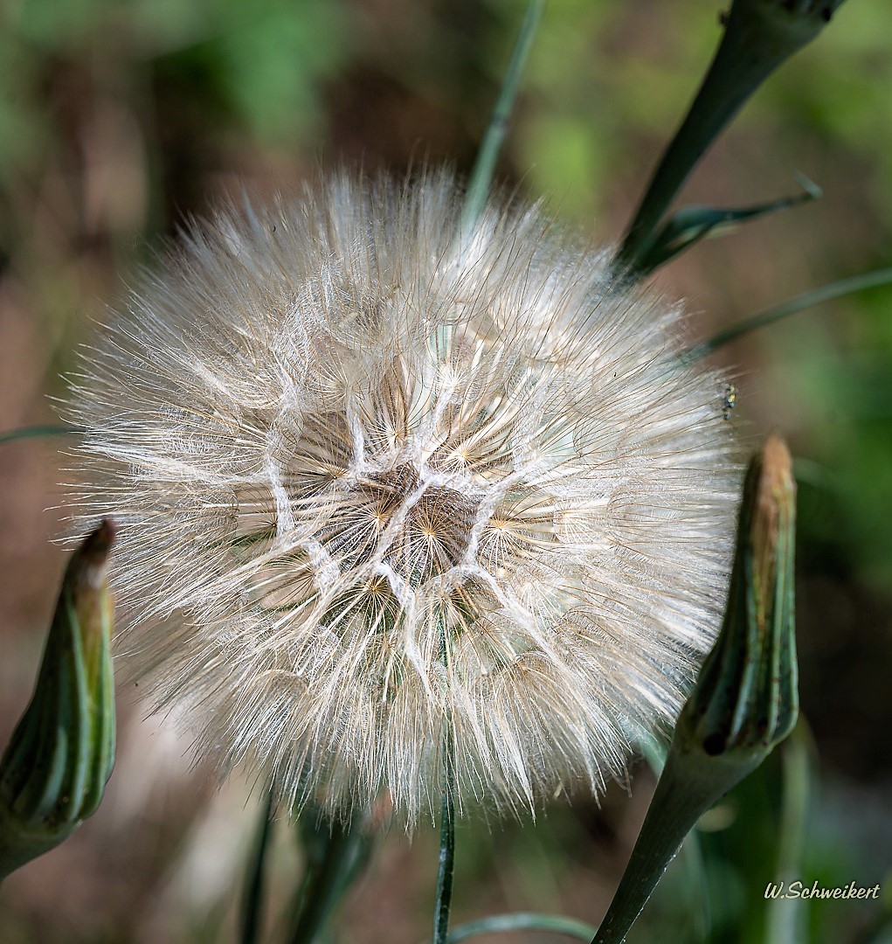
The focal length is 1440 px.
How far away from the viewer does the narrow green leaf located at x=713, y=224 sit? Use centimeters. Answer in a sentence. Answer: Relative to the camera, the narrow green leaf located at x=713, y=224 sits at a depth of 24.1 centimeters.
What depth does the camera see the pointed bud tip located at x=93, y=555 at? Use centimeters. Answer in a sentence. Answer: From where the picture was taken, the pointed bud tip located at x=93, y=555 is about 17.5 centimeters away.
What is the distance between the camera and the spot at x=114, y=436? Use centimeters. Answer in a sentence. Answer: The camera sees the spot at x=114, y=436 at a depth of 23.4 centimeters.
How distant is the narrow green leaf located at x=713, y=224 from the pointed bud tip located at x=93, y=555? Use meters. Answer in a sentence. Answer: The pointed bud tip located at x=93, y=555 and the narrow green leaf located at x=713, y=224 are 0.121 meters apart.
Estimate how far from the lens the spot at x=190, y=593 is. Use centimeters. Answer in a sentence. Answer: Relative to the camera, the spot at x=190, y=593 sits at a depth of 23.1 centimeters.
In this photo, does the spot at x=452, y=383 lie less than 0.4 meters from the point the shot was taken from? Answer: yes
